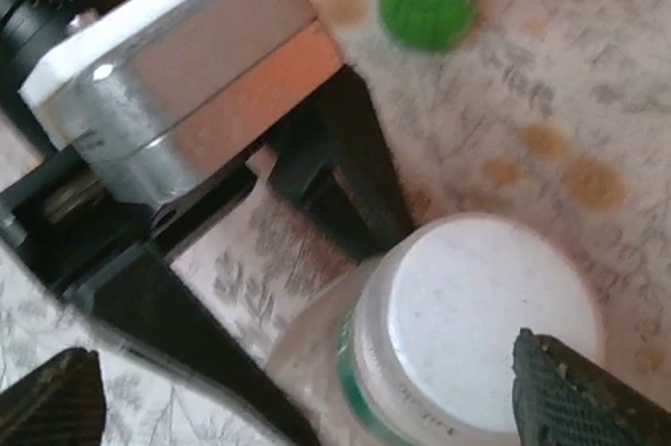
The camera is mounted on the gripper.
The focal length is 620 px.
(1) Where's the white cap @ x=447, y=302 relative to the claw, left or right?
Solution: That's right.
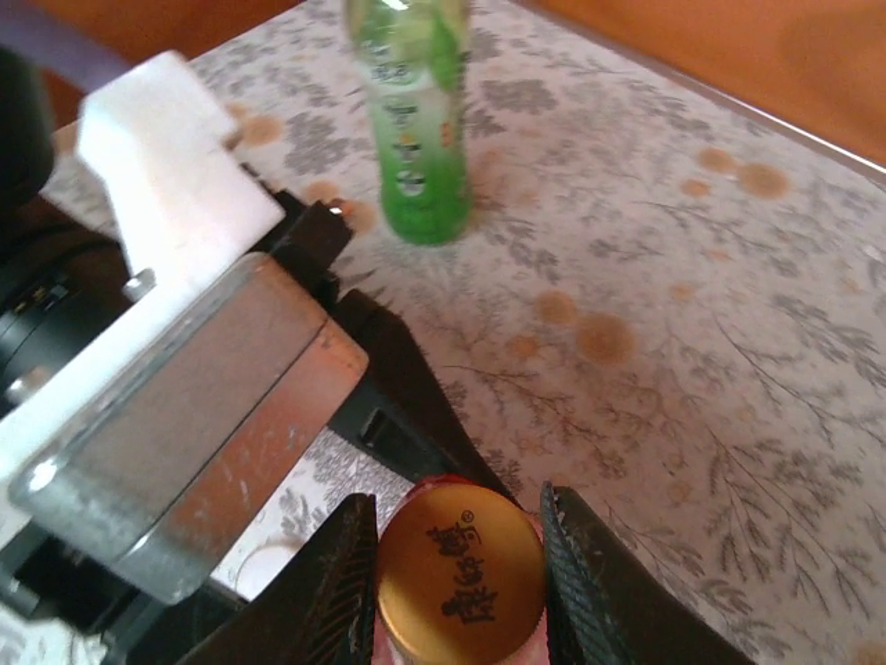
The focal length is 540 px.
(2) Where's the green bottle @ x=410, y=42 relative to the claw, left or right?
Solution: That's left.
